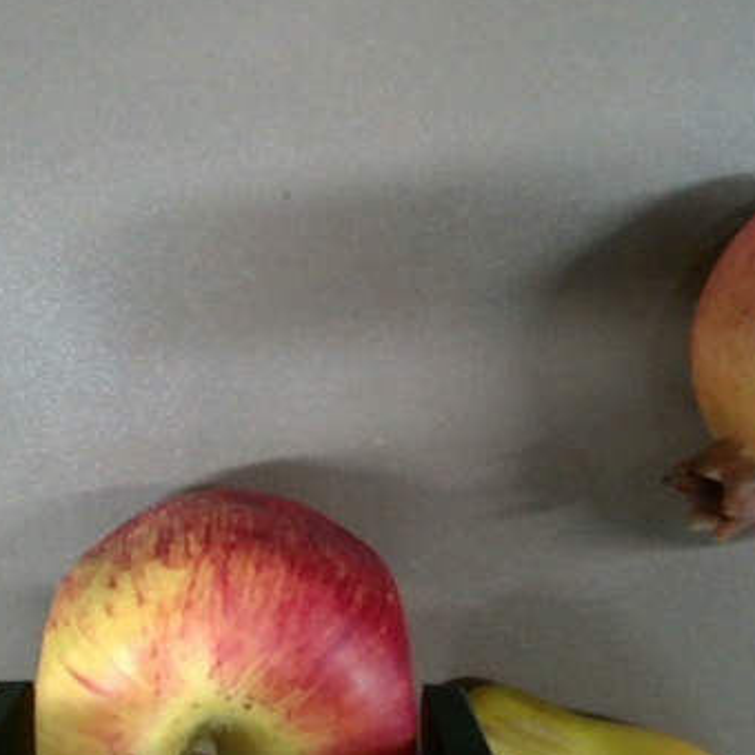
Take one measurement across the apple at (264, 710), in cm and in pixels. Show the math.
Real span ≈ 6.0 cm
Opposite edges: (36, 710), (416, 710)
Span in pixels = 416 − 36 = 380 px
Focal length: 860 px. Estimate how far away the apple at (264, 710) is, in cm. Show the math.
Distance from the camera = focal length × real span ÷ span in pixels = 860 × 6.0 ÷ 380 = 13.6 cm
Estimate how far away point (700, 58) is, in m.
0.175
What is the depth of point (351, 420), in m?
0.188
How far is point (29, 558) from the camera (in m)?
0.194
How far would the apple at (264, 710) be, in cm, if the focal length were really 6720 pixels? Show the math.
Distance from the camera = focal length × real span ÷ span in pixels = 6720 × 6.0 ÷ 380 = 106.1 cm
